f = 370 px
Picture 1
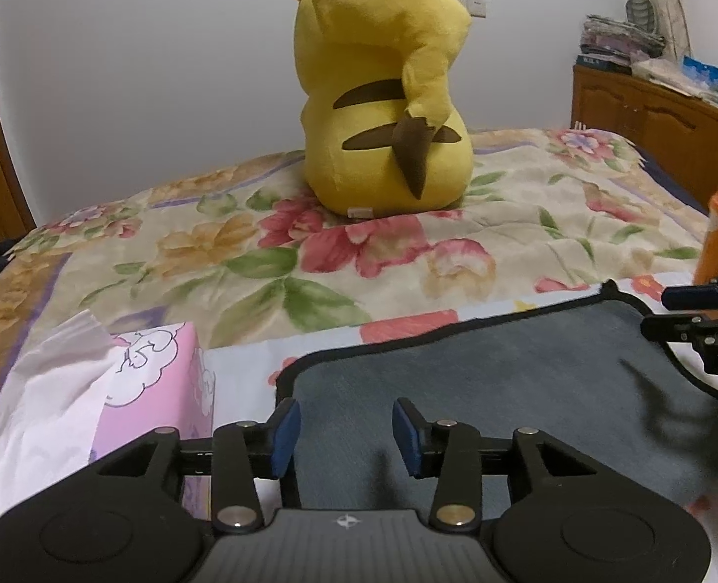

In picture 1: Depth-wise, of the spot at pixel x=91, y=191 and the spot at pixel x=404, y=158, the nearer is the spot at pixel x=404, y=158.
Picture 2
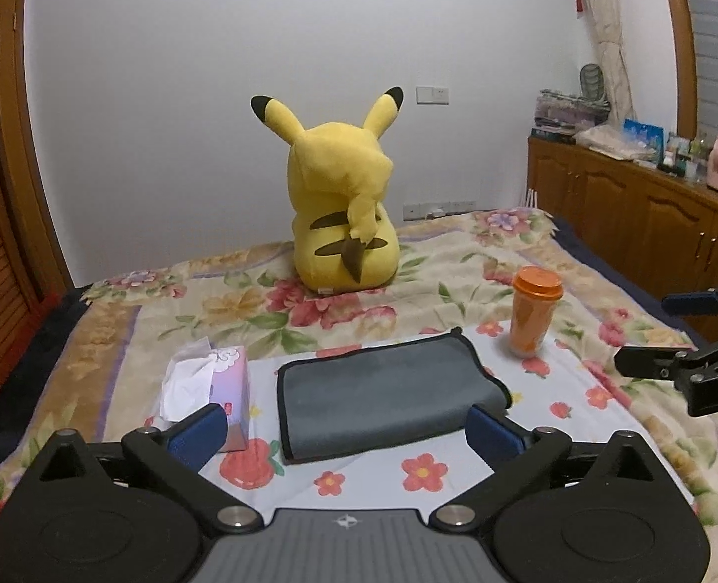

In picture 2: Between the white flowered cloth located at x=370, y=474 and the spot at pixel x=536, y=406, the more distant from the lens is the spot at pixel x=536, y=406.
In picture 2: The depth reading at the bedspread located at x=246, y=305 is 78.6 cm.
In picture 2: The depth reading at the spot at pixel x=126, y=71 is 119.9 cm.
